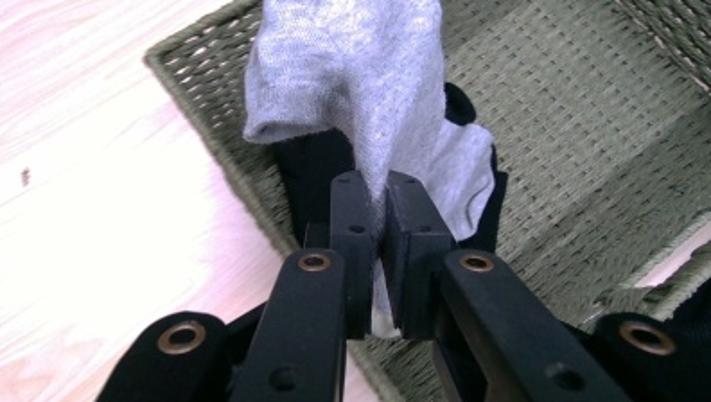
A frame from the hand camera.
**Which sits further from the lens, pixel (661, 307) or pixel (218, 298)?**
Pixel (218, 298).

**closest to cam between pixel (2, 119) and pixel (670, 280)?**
Pixel (670, 280).

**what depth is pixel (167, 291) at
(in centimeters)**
Approximately 28.6 cm.

